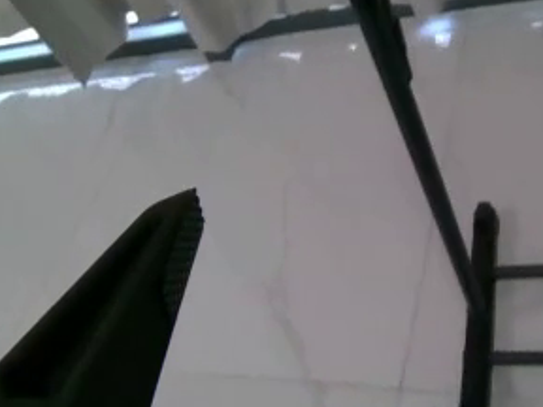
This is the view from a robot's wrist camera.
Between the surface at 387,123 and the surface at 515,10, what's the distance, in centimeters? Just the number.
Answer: 39.9
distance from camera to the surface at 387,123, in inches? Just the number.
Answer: 47.7
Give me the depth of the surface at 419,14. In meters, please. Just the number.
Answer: 1.363
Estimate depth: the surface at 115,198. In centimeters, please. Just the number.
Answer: 140.6
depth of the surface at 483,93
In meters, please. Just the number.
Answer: 1.161
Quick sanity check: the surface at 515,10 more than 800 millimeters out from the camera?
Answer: Yes
